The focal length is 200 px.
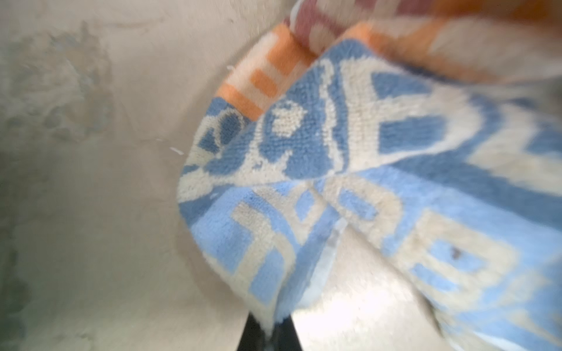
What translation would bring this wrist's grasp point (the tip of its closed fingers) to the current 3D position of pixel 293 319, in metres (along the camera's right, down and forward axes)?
(0.015, 0.033, 0.023)

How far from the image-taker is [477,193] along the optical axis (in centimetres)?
6.4

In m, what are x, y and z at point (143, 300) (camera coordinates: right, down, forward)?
(-0.078, 0.076, 0.121)

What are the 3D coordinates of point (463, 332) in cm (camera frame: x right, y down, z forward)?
(9.7, 7.7, 9.9)

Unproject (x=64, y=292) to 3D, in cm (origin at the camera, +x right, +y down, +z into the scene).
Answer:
(-12.9, 7.3, 12.3)

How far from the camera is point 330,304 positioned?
0.386 feet

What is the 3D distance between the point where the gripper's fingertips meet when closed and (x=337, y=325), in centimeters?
5.9

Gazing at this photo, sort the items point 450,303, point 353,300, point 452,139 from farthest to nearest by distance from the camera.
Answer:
point 353,300
point 450,303
point 452,139

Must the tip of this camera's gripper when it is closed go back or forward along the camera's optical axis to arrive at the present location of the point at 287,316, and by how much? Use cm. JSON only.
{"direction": "back", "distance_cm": 2.3}

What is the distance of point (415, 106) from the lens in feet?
0.20

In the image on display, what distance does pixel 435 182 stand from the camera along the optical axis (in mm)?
69

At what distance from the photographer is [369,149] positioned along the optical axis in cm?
6.6

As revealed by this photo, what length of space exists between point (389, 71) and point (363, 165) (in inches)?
1.24

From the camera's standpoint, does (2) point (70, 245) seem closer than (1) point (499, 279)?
No

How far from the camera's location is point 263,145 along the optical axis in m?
0.07

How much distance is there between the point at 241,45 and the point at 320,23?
57 millimetres

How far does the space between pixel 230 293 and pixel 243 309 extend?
1.2cm

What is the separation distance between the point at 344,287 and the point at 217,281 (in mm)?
78

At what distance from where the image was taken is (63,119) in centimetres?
13.4

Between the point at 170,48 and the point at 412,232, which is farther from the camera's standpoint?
the point at 170,48

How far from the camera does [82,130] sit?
0.13 m

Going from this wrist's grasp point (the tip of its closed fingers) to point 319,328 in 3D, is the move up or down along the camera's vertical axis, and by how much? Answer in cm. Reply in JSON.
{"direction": "down", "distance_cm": 3.7}

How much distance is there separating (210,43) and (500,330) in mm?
201

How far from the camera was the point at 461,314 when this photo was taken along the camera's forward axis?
0.271ft

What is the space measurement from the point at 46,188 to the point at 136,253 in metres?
0.07

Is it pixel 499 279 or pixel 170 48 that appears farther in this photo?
pixel 170 48

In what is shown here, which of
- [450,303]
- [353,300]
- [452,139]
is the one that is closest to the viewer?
[452,139]
